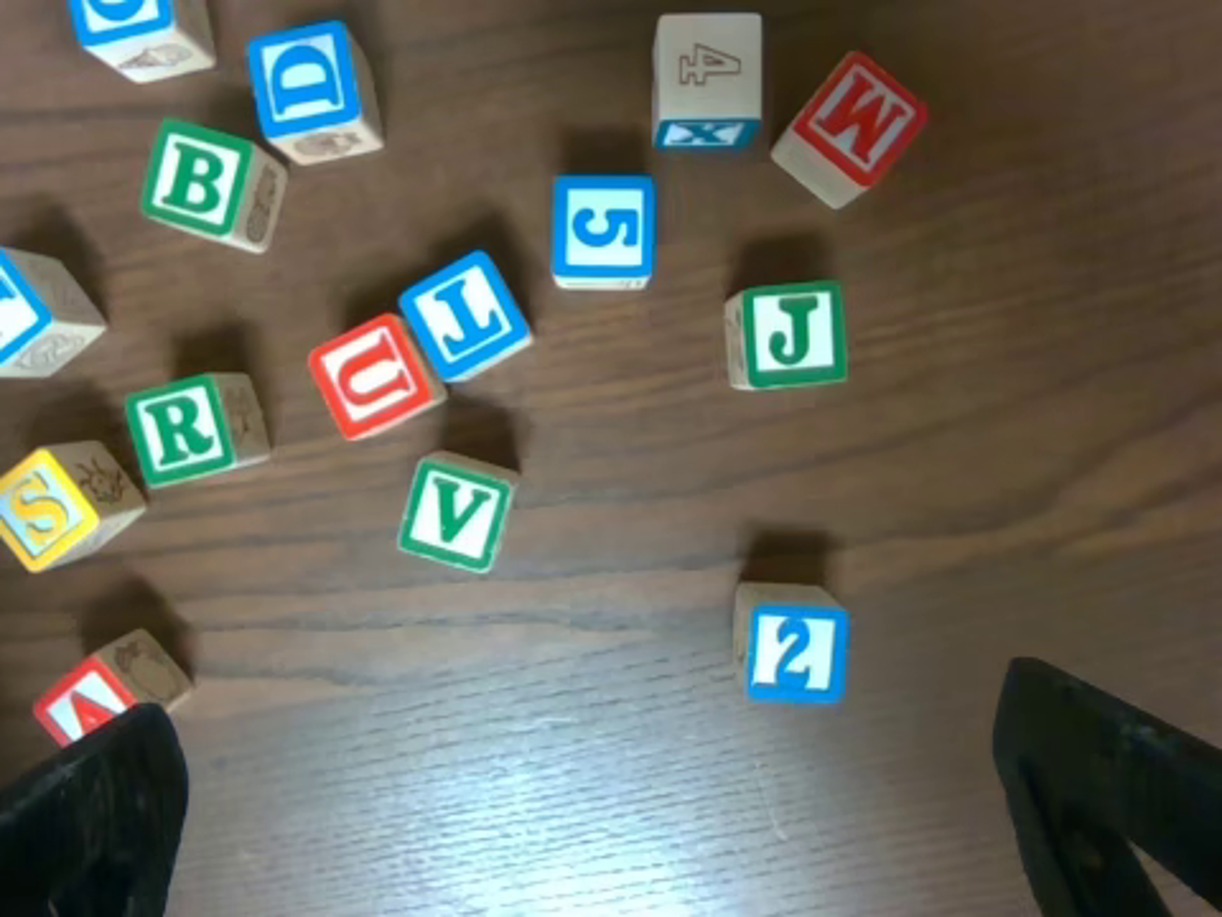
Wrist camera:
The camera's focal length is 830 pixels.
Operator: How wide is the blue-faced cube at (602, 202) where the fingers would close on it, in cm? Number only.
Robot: 3.0
